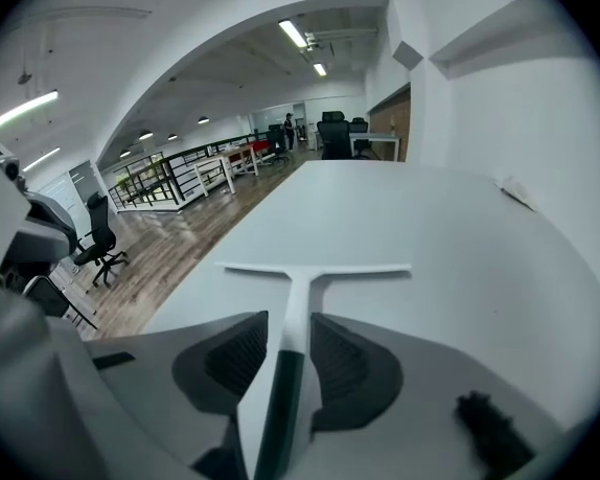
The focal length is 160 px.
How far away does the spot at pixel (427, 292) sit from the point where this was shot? The distance between the lens and the spot at pixel (427, 292) is 15.7 cm.
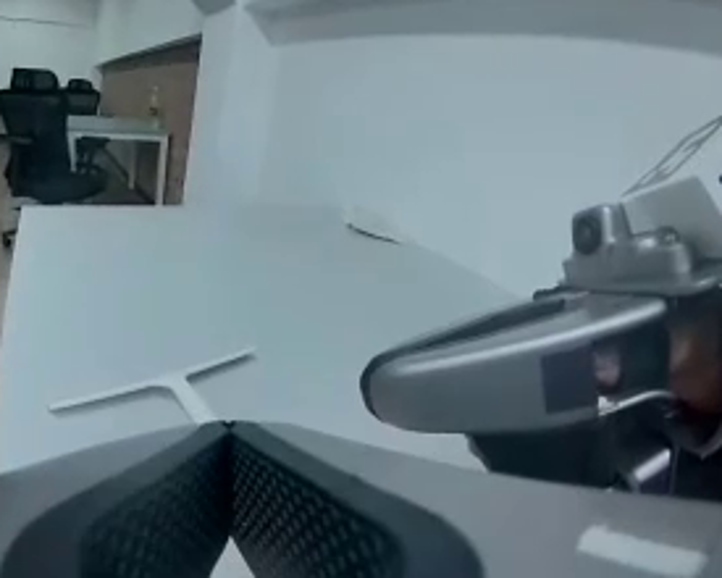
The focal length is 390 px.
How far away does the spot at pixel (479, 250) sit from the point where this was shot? The distance between the lens and the spot at pixel (479, 250) is 105.2 cm.
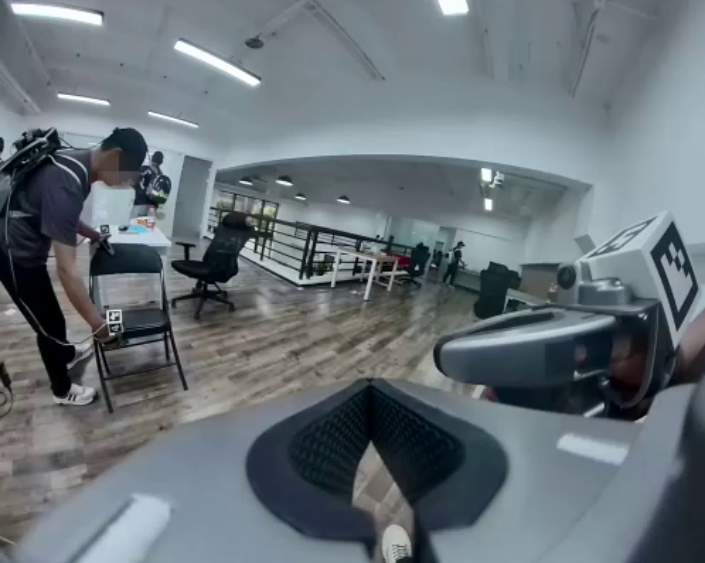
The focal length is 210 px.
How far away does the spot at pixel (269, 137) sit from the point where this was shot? The distance between the lens and the spot at pixel (269, 137) is 382.2 cm.
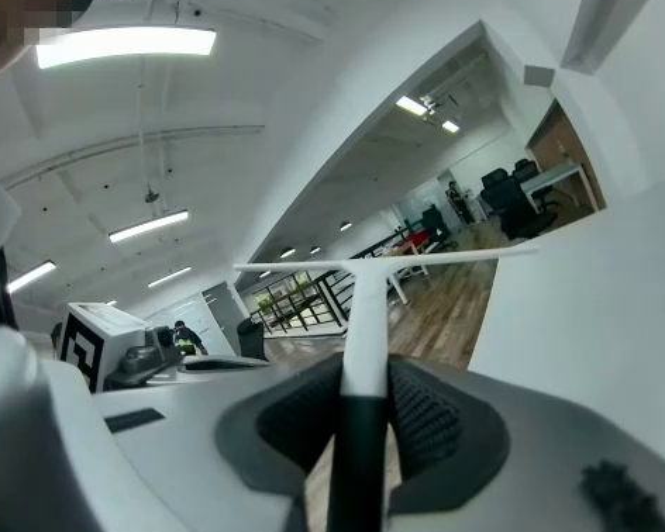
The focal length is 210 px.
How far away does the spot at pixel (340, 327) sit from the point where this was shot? The distance between the lens and the spot at pixel (340, 327) is 350.1 cm.
